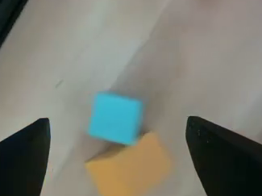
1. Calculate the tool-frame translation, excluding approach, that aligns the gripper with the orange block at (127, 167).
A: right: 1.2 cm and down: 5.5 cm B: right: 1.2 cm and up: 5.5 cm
A: right: 1.2 cm and down: 5.5 cm
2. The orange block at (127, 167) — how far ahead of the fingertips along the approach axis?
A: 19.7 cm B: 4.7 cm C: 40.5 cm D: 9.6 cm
B: 4.7 cm
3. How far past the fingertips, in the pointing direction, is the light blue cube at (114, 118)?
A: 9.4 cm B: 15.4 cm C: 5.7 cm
C: 5.7 cm
